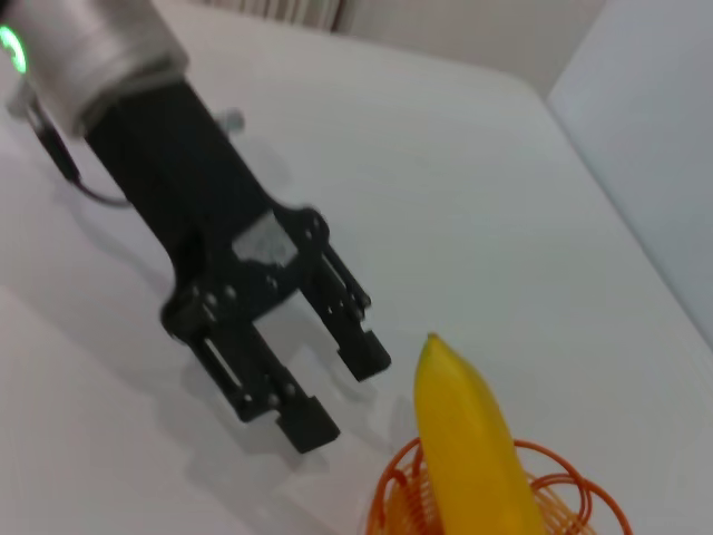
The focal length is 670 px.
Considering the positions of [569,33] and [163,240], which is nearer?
[163,240]

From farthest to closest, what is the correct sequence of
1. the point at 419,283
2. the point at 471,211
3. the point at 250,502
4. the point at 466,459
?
the point at 471,211 > the point at 419,283 > the point at 250,502 > the point at 466,459

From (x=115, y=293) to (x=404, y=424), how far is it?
0.150m

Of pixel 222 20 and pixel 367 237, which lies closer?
pixel 367 237

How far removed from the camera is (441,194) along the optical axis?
465 mm

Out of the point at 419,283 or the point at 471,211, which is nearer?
the point at 419,283

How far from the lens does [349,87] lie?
0.519 m

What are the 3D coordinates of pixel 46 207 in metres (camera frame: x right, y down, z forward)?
(-0.159, -0.030, 0.340)

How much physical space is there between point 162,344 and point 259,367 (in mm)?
97

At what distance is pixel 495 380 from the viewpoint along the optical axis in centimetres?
36.3

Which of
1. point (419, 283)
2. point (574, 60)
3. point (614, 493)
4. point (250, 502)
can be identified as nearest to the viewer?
point (250, 502)

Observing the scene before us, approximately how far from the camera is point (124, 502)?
0.845ft

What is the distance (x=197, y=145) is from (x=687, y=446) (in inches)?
12.27

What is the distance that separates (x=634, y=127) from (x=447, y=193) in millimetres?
179

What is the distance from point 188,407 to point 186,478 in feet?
0.106

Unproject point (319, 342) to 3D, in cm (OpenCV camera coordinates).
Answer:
(-2.3, 3.7, 34.1)

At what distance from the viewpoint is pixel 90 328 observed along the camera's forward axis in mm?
303

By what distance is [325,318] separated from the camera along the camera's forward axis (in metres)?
0.282

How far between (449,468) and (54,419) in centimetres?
15.6

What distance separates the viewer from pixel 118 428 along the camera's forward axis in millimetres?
276

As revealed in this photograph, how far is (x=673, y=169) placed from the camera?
49.9cm

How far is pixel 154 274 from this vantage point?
13.17 inches

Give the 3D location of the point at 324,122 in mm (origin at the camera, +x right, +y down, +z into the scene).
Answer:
(-28, -104, 477)
